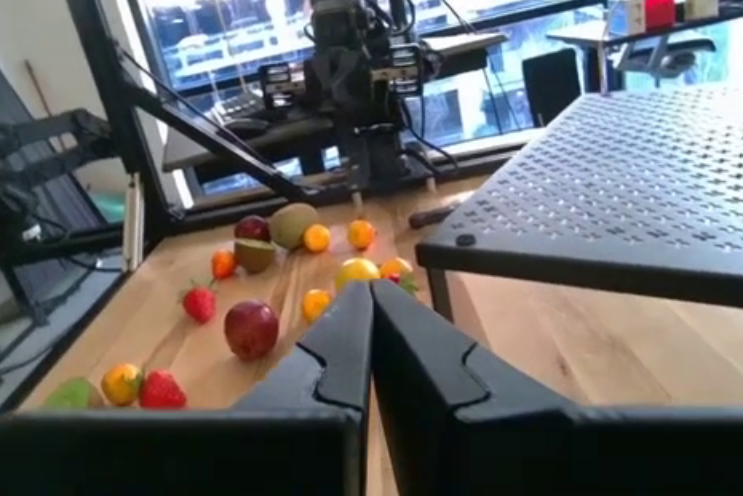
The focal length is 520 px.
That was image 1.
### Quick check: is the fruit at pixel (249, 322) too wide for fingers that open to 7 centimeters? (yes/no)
no

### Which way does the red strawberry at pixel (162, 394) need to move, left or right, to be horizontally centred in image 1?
right

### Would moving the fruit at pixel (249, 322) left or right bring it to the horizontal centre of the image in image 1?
right

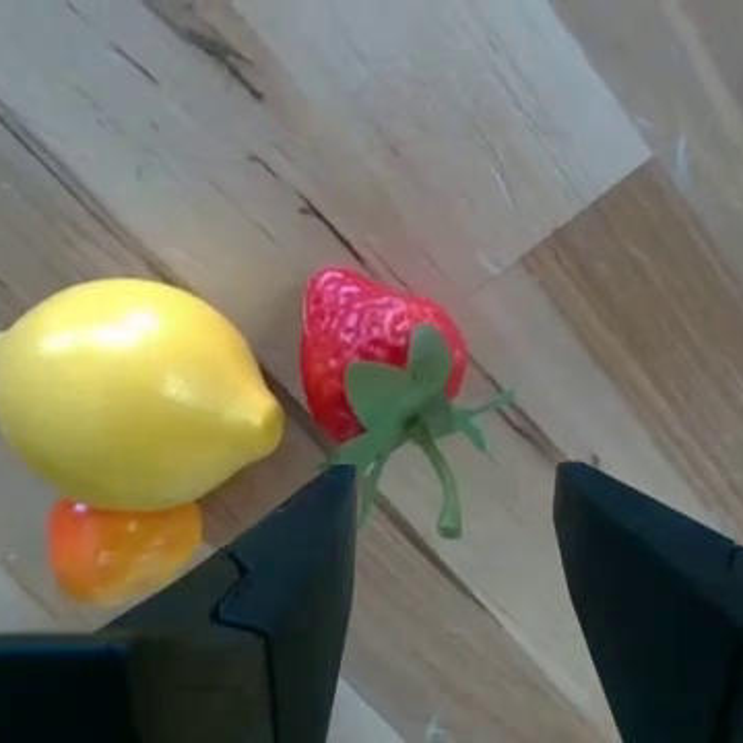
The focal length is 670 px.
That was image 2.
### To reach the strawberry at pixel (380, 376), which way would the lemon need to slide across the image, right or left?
right

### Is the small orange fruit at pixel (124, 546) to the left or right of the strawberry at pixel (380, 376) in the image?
left

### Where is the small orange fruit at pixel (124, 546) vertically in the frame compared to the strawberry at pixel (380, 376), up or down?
down

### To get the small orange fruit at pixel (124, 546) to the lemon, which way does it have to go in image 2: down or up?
up

